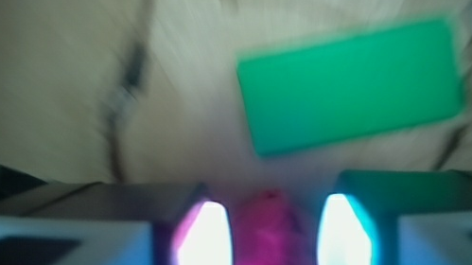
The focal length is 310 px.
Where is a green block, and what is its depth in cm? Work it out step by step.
Location: (372, 81)
Opposite edges: (341, 38), (361, 135)
Apparent size = sqrt((361 - 341)^2 + (135 - 38)^2) = 99 px
True size ≈ 2.9 cm
Distance from the camera = focal length * true size / apparent size = 310 * 2.9 / 99 = 9.1 cm
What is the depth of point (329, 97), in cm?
9.2
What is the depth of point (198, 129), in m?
0.10
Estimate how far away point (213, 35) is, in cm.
10.1
